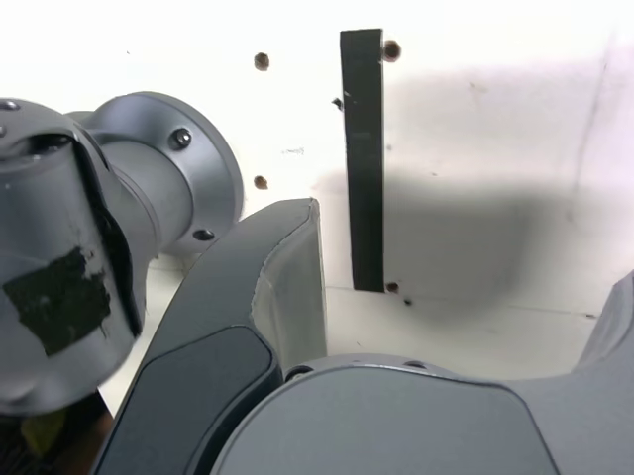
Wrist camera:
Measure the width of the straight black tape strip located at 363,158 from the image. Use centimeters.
About 2.0 cm across.
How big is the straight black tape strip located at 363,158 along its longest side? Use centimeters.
It's 14.9 cm long.
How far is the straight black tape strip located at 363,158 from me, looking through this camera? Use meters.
That's 0.207 m.
